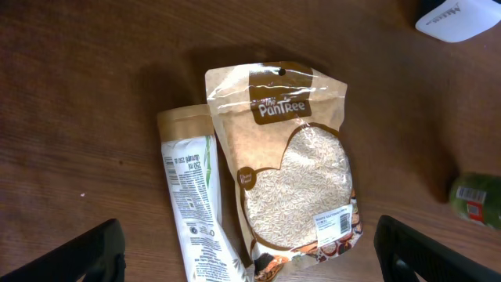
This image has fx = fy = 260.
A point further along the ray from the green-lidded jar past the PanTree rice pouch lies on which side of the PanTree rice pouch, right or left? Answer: Left.
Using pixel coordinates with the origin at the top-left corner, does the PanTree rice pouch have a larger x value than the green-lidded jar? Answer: No.
